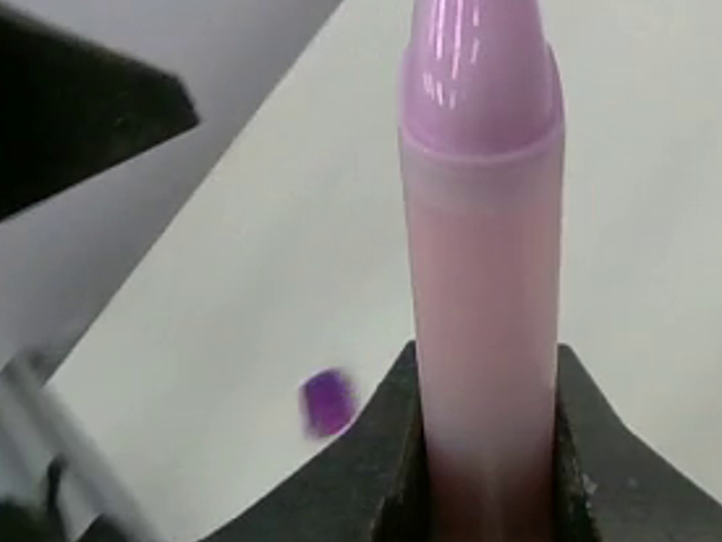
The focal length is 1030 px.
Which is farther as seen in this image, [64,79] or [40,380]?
[40,380]

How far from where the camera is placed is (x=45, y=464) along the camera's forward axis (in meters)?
0.712

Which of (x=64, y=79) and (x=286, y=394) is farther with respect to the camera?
(x=286, y=394)

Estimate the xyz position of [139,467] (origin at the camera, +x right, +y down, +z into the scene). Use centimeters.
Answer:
(-13.3, 11.9, 65.4)

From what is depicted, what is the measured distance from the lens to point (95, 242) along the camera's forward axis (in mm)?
819

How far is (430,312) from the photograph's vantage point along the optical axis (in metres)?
0.100

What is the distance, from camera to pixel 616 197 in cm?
51.5

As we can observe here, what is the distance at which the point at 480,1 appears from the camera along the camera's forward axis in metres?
0.079

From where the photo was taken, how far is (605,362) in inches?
18.61

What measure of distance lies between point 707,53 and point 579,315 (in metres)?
0.160

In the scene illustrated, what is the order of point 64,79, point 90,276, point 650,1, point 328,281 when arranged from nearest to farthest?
point 64,79 → point 650,1 → point 328,281 → point 90,276

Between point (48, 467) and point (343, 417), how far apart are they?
231mm

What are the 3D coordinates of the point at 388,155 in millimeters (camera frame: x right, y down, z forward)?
(18, -73, 649)

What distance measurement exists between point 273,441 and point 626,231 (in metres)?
0.231

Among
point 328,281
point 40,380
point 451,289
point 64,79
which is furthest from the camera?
point 40,380

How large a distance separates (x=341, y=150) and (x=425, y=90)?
0.605 metres

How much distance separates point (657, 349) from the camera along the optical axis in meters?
0.457

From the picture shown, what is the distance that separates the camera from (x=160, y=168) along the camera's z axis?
2.711ft

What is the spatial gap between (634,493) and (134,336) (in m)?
0.662

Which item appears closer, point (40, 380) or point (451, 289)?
point (451, 289)

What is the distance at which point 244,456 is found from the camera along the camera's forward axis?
59.9 centimetres

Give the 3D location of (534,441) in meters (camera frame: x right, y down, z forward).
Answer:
(0.019, 0.018, 0.109)

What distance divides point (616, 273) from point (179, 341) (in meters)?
0.316
